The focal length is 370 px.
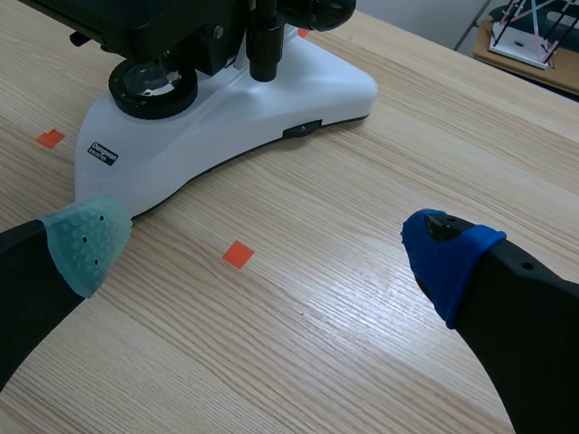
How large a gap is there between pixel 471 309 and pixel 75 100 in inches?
16.13

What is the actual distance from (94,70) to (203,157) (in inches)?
7.89

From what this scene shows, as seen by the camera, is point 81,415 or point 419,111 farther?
point 419,111

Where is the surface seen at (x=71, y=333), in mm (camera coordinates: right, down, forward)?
(-156, 83, 263)

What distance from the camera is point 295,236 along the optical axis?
32.0 centimetres

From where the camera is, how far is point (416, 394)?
0.27m

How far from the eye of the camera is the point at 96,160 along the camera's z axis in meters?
0.27

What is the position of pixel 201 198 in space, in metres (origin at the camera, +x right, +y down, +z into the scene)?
(-0.078, -0.016, 0.329)

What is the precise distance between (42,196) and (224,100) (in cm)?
17.7

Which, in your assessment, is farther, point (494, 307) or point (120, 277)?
point (120, 277)

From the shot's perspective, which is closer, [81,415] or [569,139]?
[81,415]

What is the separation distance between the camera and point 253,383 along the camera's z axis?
0.26 metres

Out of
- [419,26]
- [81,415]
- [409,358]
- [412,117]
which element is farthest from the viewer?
[419,26]

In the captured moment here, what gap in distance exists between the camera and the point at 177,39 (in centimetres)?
17.4

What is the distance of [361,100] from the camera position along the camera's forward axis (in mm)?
368

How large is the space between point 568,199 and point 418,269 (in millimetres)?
362

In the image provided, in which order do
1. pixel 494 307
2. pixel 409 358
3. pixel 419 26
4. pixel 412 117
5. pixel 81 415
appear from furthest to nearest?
pixel 419 26 → pixel 412 117 → pixel 409 358 → pixel 81 415 → pixel 494 307

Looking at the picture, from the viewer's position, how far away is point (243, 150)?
13.22 inches

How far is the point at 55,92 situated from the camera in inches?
14.76

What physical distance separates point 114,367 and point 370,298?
196 millimetres

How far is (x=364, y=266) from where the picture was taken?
31.2 cm

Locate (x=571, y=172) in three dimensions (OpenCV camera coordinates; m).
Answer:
(0.307, -0.049, 0.391)

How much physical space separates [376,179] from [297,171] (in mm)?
78
